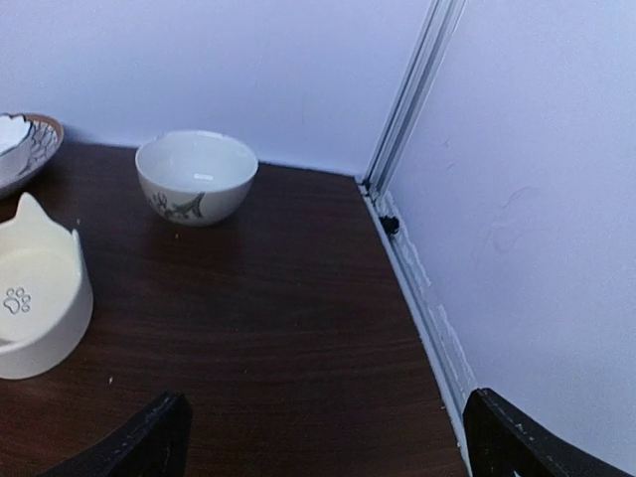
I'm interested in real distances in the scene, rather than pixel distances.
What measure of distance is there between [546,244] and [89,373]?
0.355 m

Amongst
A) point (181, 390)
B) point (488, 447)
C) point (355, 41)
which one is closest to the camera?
point (488, 447)

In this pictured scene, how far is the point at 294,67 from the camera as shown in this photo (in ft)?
1.318

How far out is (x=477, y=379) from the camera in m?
0.282

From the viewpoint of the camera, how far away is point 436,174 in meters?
0.400

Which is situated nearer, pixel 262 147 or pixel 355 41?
pixel 355 41

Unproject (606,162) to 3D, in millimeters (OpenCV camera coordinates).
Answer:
(206, -53, 181)

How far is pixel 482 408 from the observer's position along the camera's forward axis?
0.084m

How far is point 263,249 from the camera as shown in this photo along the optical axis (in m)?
0.323

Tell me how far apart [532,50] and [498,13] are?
0.274 feet

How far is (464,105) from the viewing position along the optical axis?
1.162 feet

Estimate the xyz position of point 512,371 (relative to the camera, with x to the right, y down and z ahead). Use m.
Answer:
(0.163, 0.117, 0.244)

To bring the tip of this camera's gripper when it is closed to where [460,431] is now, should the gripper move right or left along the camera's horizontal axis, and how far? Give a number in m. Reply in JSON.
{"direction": "right", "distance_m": 0.107}

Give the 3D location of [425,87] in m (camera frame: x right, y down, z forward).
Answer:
(0.143, -0.206, 0.426)

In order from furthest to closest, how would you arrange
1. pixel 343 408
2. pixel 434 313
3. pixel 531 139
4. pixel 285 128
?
pixel 285 128 > pixel 434 313 > pixel 531 139 > pixel 343 408

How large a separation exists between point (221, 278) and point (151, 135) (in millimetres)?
274

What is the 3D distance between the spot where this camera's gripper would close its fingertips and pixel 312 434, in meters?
0.131

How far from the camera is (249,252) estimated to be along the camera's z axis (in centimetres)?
31.4

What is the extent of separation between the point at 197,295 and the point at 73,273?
105mm

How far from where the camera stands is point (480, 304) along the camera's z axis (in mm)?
302

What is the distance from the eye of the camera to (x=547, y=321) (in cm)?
22.1

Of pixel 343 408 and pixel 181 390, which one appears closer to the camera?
pixel 181 390

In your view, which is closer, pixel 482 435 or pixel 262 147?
pixel 482 435

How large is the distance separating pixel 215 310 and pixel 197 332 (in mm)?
25

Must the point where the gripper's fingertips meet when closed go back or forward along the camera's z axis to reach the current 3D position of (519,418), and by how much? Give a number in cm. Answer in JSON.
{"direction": "back", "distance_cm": 2.4}

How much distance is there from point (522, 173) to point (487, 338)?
0.513 ft

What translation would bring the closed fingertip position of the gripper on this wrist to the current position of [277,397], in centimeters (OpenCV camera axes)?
(-3.3, 5.6, 12.1)
